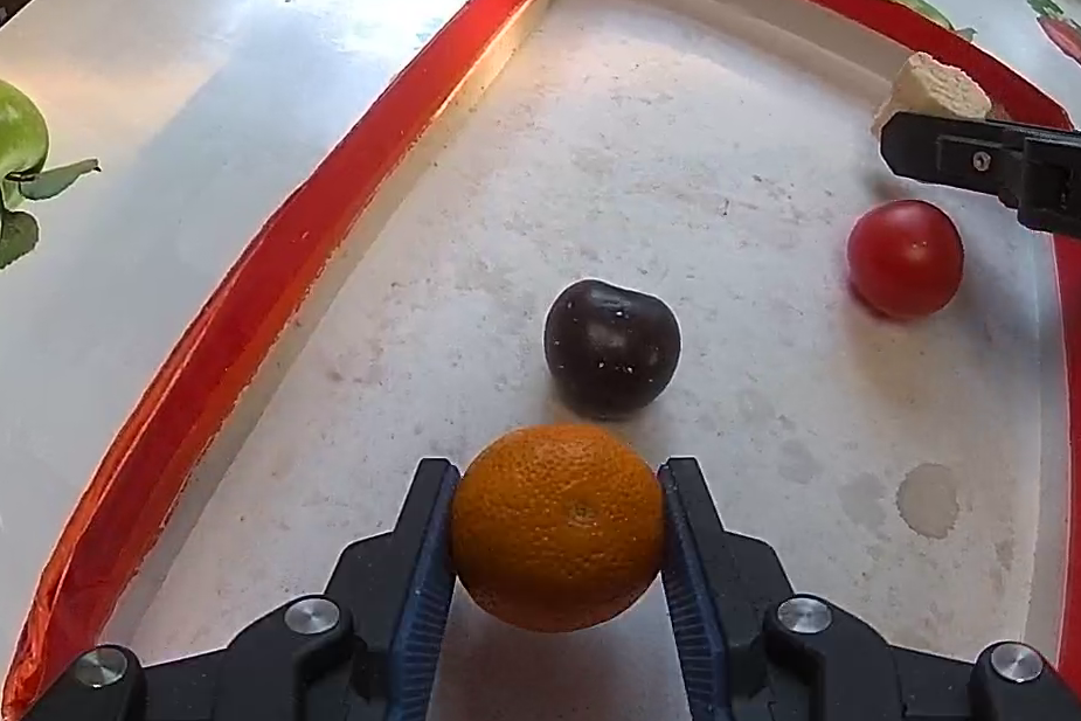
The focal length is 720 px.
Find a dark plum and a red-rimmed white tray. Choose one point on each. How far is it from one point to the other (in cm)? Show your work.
Dark plum: pixel (610, 345), depth: about 14.1 cm
Red-rimmed white tray: pixel (265, 275), depth: about 13.1 cm
Offset in the image plane: about 6.8 cm
Depth offset = 14.1 - 13.1 = 1.0 cm
Straight-line distance = sqrt(offset in the image plane^2 + depth offset^2) = sqrt(6.8^2 + 1.0^2) = 6.9 cm
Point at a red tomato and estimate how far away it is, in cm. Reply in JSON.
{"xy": [905, 258], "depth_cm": 16.7}
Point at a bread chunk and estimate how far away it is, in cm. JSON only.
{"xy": [936, 95], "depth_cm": 17.8}
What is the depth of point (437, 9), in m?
0.224
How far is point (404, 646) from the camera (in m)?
0.075
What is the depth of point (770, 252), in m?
0.189
